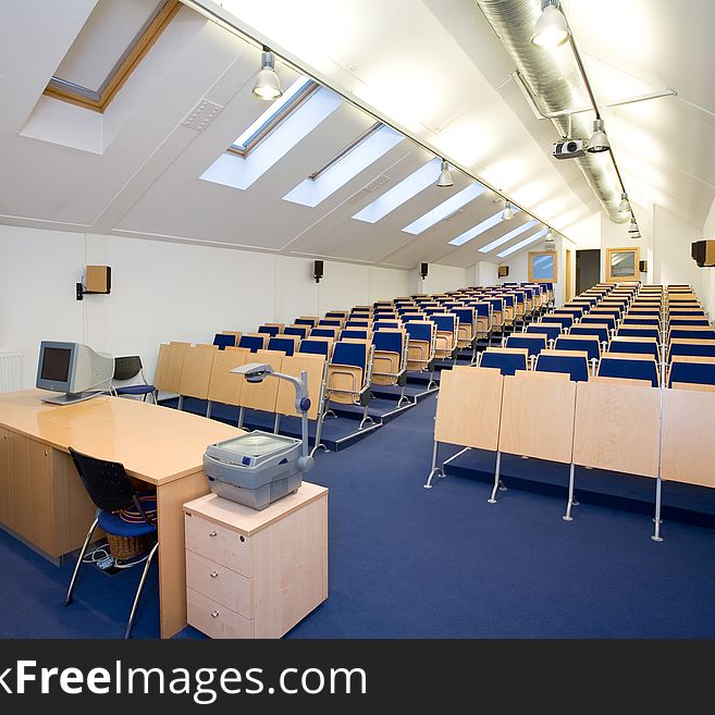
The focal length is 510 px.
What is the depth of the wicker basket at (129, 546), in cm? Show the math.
Edge pixels: (107, 543), (148, 545)
Real size ≈ 23.1 cm
Size in pixels = sqrt((148 - 107)^2 + (545 - 543)^2) = 41 px
Depth = focal length * real size / size in pixels = 510 * 23.1 / 41 = 287.3 cm
